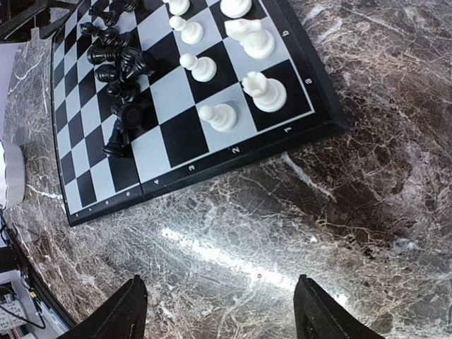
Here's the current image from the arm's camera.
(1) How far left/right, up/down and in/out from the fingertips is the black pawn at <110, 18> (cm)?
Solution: I'd say 10.7 cm to the left, 14.0 cm up and 17.0 cm forward.
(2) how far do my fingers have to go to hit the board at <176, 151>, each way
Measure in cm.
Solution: That's 2.8 cm to the left, 3.1 cm up and 8.2 cm forward.
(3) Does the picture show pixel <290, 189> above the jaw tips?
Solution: Yes.
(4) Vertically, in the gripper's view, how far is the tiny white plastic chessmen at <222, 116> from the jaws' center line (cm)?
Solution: Should be 5.7 cm up.
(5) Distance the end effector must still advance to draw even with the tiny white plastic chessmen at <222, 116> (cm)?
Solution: Close to 7.0 cm.
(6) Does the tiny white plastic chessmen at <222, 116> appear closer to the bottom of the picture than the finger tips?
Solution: No.
